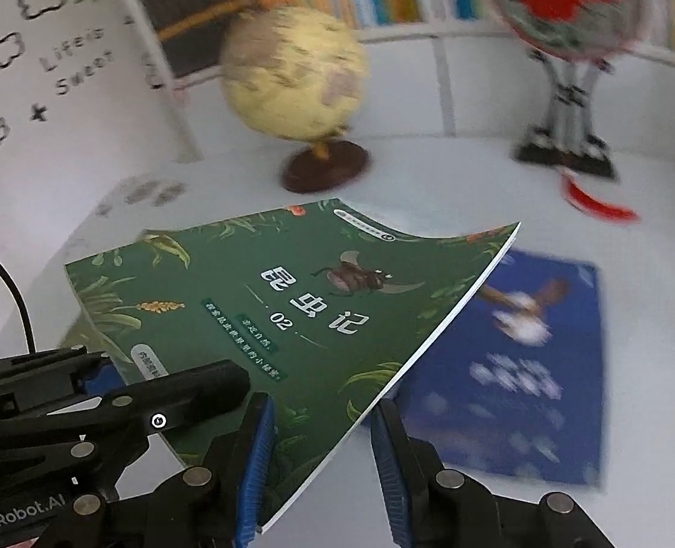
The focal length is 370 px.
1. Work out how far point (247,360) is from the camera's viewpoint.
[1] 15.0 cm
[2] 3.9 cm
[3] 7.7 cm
1
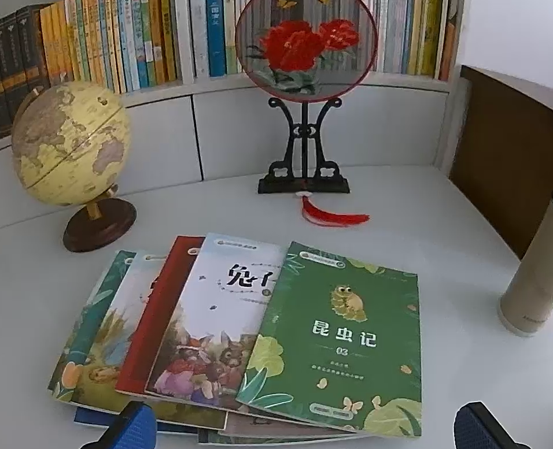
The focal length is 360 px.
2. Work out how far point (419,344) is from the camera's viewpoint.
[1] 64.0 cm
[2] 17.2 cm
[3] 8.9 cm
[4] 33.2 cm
4
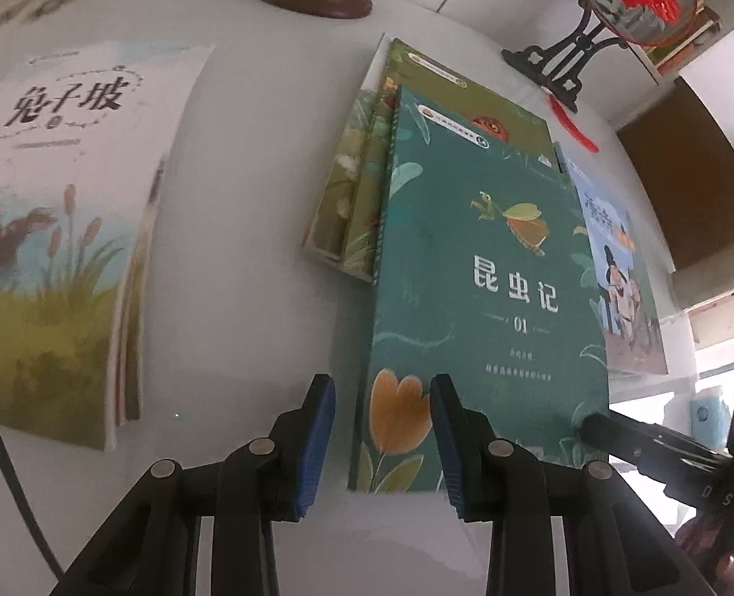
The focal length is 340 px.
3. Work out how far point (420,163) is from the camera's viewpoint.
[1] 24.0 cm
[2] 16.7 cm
2
